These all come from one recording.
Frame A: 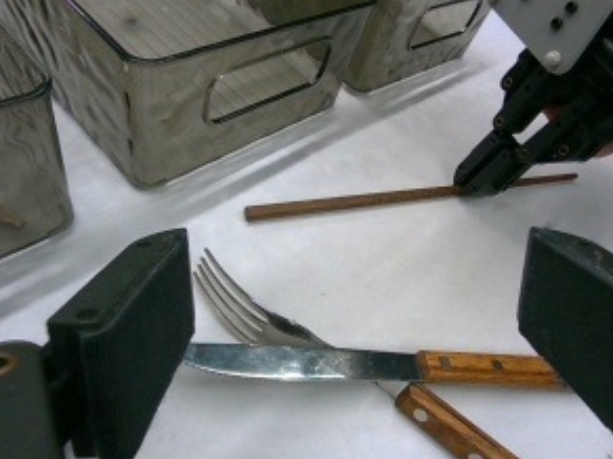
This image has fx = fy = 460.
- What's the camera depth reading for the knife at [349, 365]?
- I'd estimate 18.2 cm.
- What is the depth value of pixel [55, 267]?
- 19.3 cm or so.
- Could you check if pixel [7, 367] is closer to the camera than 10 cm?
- yes
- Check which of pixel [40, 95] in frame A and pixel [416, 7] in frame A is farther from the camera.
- Pixel [416, 7] in frame A is the farther one.
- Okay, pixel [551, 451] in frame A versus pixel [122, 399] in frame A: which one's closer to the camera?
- Pixel [122, 399] in frame A, it seems.
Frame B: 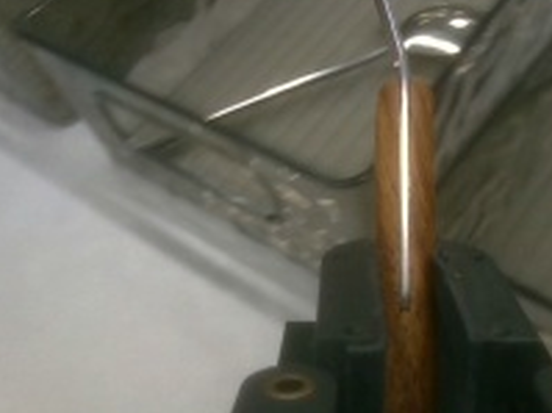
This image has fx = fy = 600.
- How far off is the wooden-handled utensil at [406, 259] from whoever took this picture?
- About 8.7 cm from the camera.
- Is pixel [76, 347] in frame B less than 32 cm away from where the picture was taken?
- yes
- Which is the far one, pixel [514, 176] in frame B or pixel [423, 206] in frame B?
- Pixel [514, 176] in frame B.
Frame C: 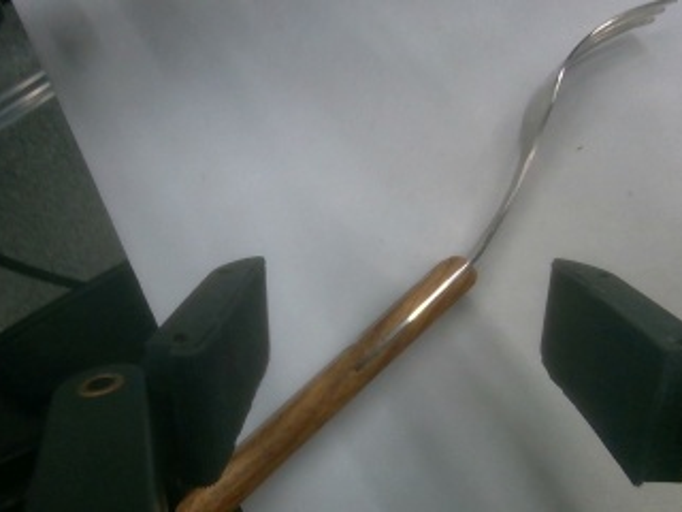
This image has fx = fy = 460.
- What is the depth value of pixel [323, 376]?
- Roughly 12.1 cm.
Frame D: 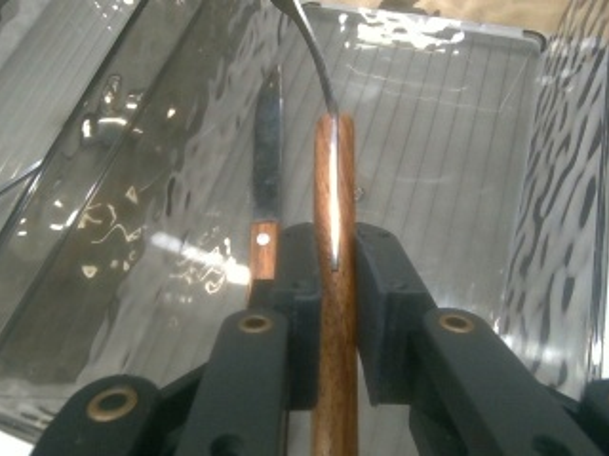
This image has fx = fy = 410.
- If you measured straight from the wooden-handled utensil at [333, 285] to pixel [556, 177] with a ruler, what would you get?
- Just about 12.0 cm.
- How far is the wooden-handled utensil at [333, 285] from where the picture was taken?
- About 8.9 cm from the camera.
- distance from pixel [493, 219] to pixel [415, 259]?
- It comes to 4.3 cm.
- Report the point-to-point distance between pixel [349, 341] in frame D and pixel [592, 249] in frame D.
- About 8.0 cm, straight-line.
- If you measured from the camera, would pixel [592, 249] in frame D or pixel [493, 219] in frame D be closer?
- Pixel [592, 249] in frame D is nearer the lens.
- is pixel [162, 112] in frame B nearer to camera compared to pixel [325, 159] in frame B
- yes
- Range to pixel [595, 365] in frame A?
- 7.7 cm.
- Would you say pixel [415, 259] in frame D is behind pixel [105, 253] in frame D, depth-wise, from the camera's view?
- yes
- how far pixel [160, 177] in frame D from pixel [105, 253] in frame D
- I get 3.9 cm.
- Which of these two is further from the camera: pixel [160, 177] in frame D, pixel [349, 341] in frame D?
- It's pixel [160, 177] in frame D.
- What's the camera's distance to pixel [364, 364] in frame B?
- About 7.1 cm.
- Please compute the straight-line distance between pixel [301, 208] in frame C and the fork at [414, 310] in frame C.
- Around 5.4 cm, point to point.
